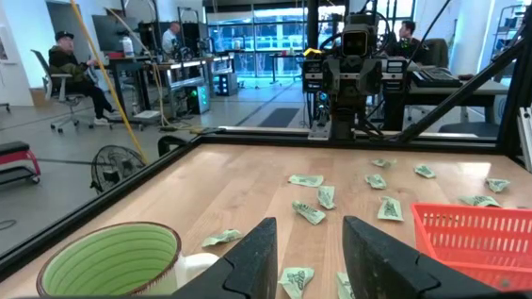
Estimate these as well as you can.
Suppose a fan blew on the green cup near column 124, row 260 from the side that faces the centre of the picture. Which way would it get pushed, right or left?
left

If you swept your gaze across the photo from one side edge to the other, which edge, left or right, should you start from to reach the green cup near column 124, row 260 as late as possible?
right

